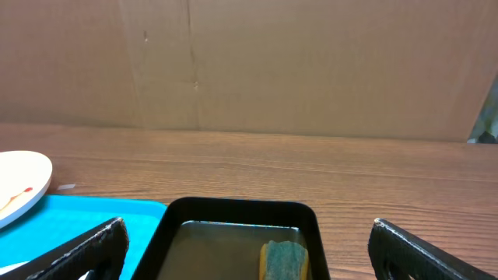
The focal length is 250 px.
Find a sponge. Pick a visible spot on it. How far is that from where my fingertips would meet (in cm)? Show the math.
Where the fingertips would meet: pixel (246, 231), depth ≈ 9.5 cm
Sponge: pixel (284, 255), depth ≈ 26.9 cm
Forward = object depth − fingertip depth = 26.9 − 9.5 = 17.4 cm
Right of the fingertips ≈ 4.0 cm
Down from the fingertips ≈ 9.0 cm
Total distance = √(forward² + right² + down²) = √(17.4² + 4.0² + 9.0²) = 20.0 cm
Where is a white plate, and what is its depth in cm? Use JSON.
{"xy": [25, 164], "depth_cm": 41.8}
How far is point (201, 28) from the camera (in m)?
0.547
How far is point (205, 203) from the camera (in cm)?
34.2
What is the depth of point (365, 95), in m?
0.587
